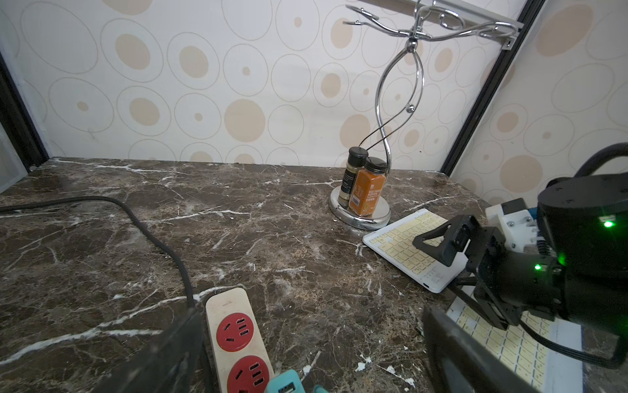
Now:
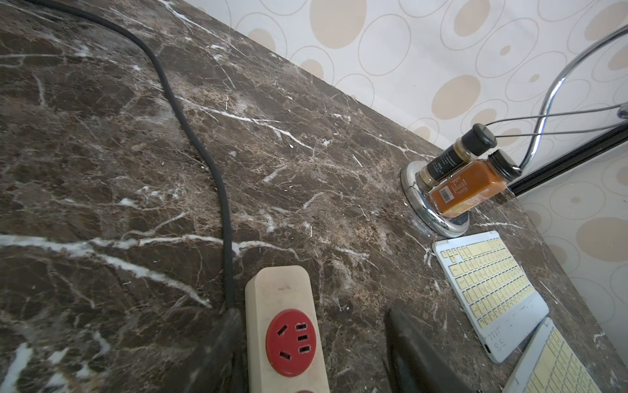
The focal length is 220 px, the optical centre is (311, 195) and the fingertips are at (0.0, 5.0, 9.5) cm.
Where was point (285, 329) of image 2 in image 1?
[229, 325]
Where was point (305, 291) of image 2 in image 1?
[243, 301]
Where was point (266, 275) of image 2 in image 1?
[213, 300]
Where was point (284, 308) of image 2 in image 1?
[228, 314]
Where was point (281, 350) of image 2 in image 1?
[227, 338]
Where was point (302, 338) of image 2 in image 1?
[242, 327]
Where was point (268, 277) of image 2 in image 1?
[215, 301]
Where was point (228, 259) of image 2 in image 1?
[191, 305]
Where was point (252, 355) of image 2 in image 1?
[213, 348]
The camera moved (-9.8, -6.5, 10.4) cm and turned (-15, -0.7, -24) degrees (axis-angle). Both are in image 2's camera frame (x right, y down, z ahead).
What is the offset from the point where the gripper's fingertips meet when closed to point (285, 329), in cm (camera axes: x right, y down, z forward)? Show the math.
Same point in image 1: (229, 325)
Lens distortion: small
Without the rotation = (229, 325) rotated by (15, 0.7, 24) degrees = (209, 219)
Shift in y = 219 - 329 = -110 px
Pixels from centre = 219 - 195 = 24 px
Depth = (focal length × move down - pixels from centre × move ahead) / shift = (220 × (-6.5) - 24 × 10.4) / (-110) = (-1430 - 249.6) / (-110) = -1679.6 / (-110) = 15.3 cm
Right of the camera ≈ -1.8 cm
Down from the camera ≈ 8.7 cm
From the fingertips = (right, down, depth) - fingertips = (-1.8, 8.7, 15.3) - (0.0, 5.0, 9.5) = (-1.8, 3.7, 5.8) cm
Between the fingers? no
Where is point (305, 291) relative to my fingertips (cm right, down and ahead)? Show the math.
Same point in image 1: (243, 301)
Lens distortion: small
Without the rotation = (243, 301) rotated by (15, 0.7, 24) degrees = (227, 205)
Shift in y = 205 - 291 = -86 px
Pixels from centre = 205 - 195 = 10 px
Depth = (focal length × move down - pixels from centre × move ahead) / shift = (220 × (-6.5) - 10 × 10.4) / (-86) = (-1430 - 104) / (-86) = -1534 / (-86) = 17.8 cm
Right of the camera ≈ -0.4 cm
Down from the camera ≈ 7.3 cm
From the fingertips = (right, down, depth) - fingertips = (-0.4, 7.3, 17.8) - (0.0, 5.0, 9.5) = (-0.4, 2.3, 8.3) cm
Between the fingers? no
